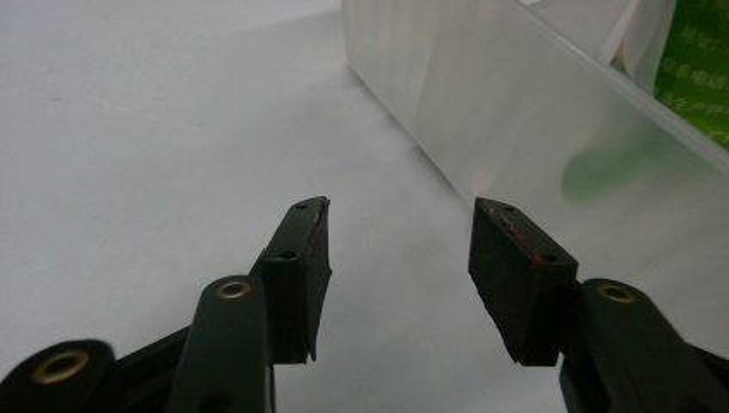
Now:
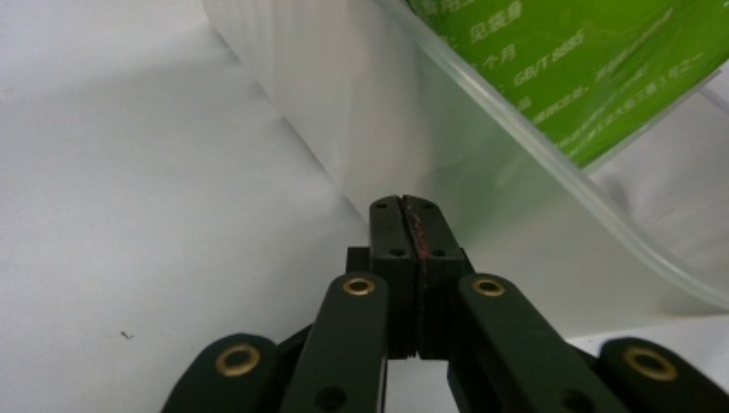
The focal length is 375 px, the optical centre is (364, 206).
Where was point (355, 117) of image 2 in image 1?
[511, 148]
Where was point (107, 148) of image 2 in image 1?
[273, 172]
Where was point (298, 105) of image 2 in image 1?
[440, 137]
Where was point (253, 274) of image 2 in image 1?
[400, 285]
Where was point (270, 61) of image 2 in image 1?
[415, 98]
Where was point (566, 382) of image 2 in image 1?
on the gripper
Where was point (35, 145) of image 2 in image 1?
[220, 168]
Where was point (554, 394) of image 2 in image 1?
on the gripper
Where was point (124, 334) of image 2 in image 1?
hidden
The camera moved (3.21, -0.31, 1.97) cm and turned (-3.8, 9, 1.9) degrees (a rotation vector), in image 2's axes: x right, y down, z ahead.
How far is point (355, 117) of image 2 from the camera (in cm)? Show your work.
Same point in image 1: (511, 148)
Lens distortion: small
Corrected for the turn = (511, 148) rotated by (3.8, -9, -1.9) degrees = (446, 122)
Parallax in x = 446 - 355 = 91 px
Pixels from centre = 446 - 364 = 82 px
Depth = (focal length * move right - pixels from centre * move ahead) / parallax = (375 * 3.21 - 82 * 1.97) / 91 = (1203.75 - 161.54) / 91 = 1042.21 / 91 = 11.5 cm
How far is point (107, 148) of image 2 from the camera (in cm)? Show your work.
Same point in image 1: (273, 172)
Lens distortion: small
Corrected for the turn = (273, 172) rotated by (3.8, -9, -1.9) degrees = (205, 148)
Parallax in x = 205 - 107 = 98 px
Pixels from centre = 205 - 364 = -159 px
Depth = (focal length * move right - pixels from centre * move ahead) / parallax = (375 * 3.21 - (-159) * 1.97) / 98 = (1203.75 - (-313.23)) / 98 = 1516.98 / 98 = 15.5 cm
